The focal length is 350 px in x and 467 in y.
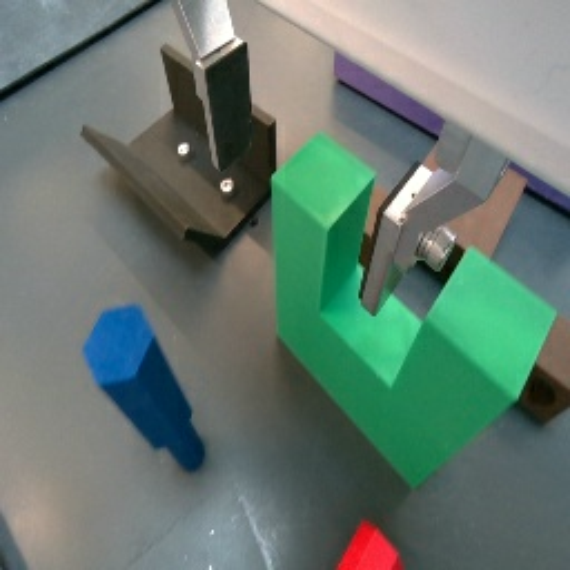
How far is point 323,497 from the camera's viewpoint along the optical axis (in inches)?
7.08

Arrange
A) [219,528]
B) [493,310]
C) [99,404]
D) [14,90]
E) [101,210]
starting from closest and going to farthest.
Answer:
[493,310], [219,528], [99,404], [101,210], [14,90]

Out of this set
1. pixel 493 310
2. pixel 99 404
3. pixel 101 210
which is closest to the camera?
pixel 493 310

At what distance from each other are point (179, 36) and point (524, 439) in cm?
40.9

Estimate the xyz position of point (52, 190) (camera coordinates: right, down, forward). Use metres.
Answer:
(-0.185, -0.058, 0.282)

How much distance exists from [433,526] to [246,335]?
0.128m

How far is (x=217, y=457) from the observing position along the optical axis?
19.0 centimetres

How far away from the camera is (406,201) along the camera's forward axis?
0.109 metres

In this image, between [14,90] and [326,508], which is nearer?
[326,508]

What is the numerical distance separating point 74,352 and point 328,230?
18.0 cm

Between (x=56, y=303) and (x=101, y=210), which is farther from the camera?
(x=101, y=210)

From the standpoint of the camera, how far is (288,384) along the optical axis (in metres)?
0.207

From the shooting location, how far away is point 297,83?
0.334 m

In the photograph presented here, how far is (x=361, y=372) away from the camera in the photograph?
0.527 feet

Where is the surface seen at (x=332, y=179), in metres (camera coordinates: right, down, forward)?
(0.021, -0.031, 0.137)

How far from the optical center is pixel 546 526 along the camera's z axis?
17.2cm

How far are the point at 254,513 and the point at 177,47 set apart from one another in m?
0.351

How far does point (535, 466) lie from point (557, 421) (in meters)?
0.026

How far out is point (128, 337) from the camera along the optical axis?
0.360 ft

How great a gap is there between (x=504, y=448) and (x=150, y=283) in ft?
0.749

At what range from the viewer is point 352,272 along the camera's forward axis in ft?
0.568

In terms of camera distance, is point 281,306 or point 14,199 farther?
point 14,199

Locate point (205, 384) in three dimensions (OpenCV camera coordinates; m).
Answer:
(-0.043, 0.045, 0.208)
